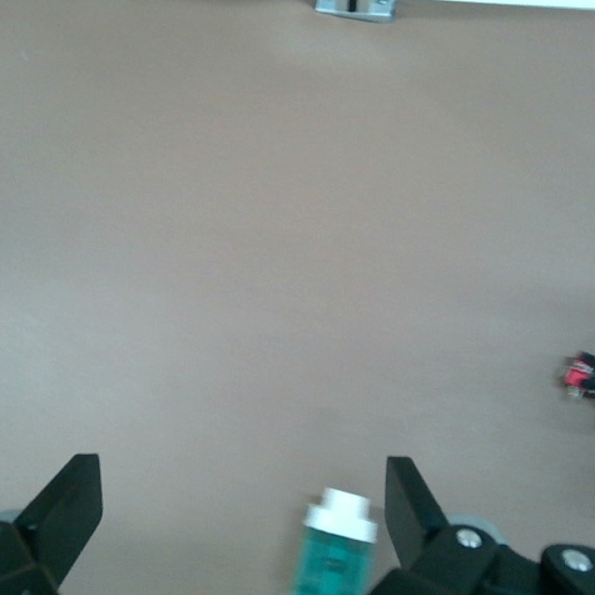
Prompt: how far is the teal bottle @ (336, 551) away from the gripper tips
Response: ~0.18 metres

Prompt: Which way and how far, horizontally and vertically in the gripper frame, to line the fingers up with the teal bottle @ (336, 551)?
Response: right: 0.05 metres, down: 0.11 metres

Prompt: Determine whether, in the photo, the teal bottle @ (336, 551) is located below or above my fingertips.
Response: below

